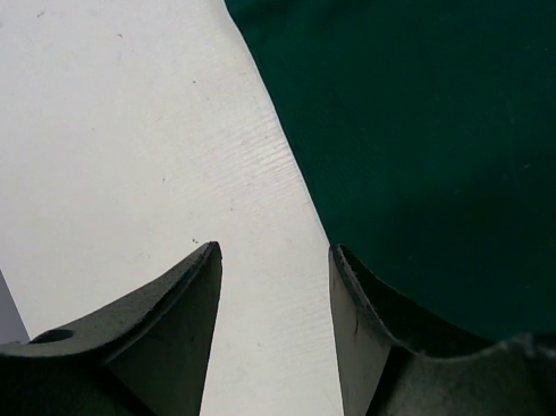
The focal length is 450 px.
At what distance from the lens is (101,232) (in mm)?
355

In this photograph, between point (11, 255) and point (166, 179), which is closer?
point (166, 179)

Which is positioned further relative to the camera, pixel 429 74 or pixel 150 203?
pixel 150 203

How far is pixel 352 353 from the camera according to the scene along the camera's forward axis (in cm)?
9.4

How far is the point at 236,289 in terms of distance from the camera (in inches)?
12.91

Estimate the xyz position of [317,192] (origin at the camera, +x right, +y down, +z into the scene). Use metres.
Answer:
(0.026, -0.011, 0.299)

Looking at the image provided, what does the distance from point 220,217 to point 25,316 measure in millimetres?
208

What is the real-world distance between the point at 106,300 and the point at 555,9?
1.214ft

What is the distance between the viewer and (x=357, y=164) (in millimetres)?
289

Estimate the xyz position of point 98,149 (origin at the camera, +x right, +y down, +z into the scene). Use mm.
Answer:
(-139, -46, 346)

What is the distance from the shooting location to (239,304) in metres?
0.329

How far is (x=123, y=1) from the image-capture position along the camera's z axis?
32.4cm

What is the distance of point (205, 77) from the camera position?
0.314 meters

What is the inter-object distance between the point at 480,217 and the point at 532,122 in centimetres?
6.3

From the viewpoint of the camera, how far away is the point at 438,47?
0.266m

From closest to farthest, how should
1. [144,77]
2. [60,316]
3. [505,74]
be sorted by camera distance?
[505,74] < [144,77] < [60,316]

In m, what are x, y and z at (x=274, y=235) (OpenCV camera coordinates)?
(-0.003, 0.019, 0.314)

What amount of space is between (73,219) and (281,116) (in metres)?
0.192

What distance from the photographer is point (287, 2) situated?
281 millimetres

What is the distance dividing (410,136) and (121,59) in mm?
216

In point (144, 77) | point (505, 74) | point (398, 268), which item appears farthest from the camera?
point (144, 77)

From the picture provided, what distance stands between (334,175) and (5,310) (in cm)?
31.5

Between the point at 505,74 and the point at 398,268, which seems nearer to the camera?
the point at 505,74
